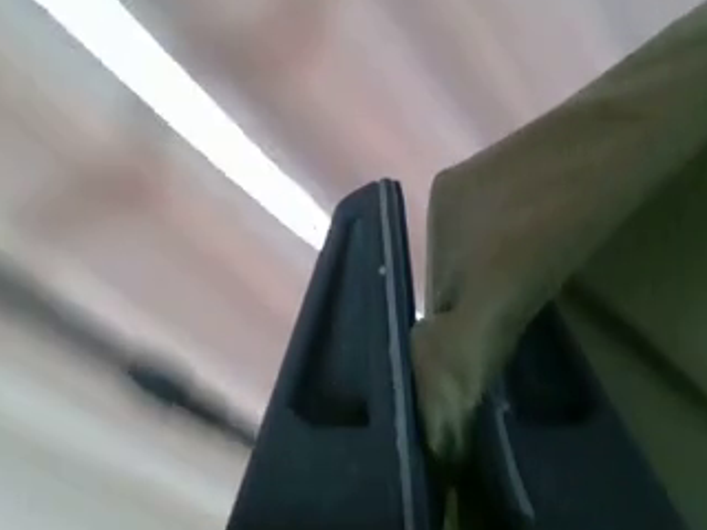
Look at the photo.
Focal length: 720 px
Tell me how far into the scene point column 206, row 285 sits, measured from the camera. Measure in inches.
34.8in
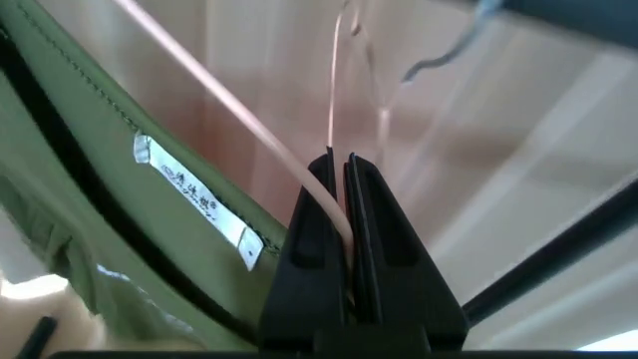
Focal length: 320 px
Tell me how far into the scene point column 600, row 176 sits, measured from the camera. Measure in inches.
23.5in
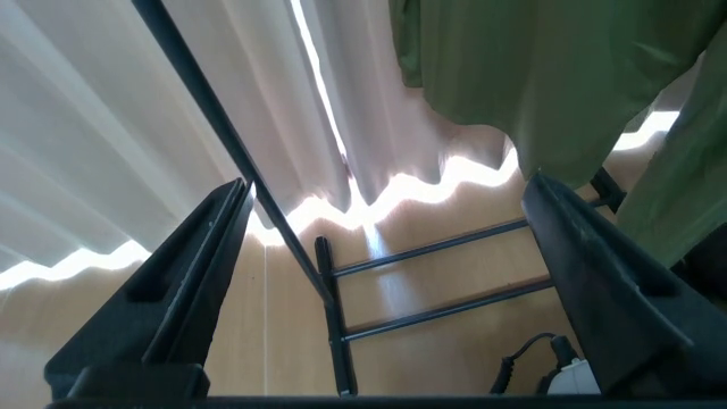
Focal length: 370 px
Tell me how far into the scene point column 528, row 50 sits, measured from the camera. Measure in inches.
16.5in
